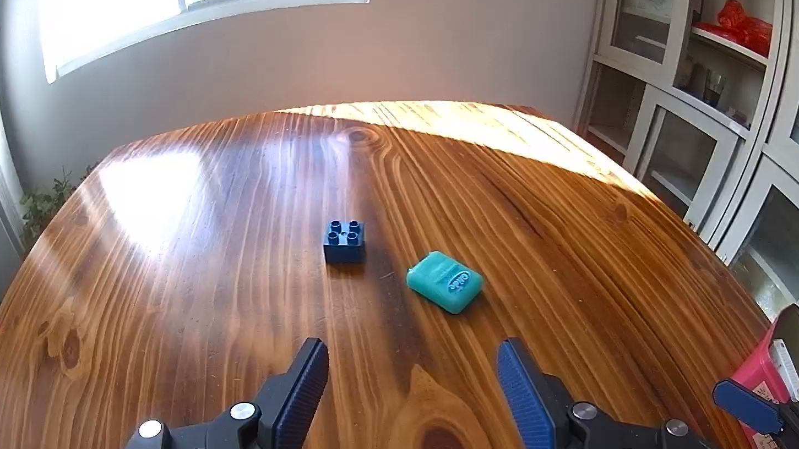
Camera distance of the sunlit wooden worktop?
approximately 25.8 cm
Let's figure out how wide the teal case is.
approximately 5.2 cm
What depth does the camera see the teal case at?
approximately 24.7 cm
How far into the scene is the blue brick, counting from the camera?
approximately 27.0 cm
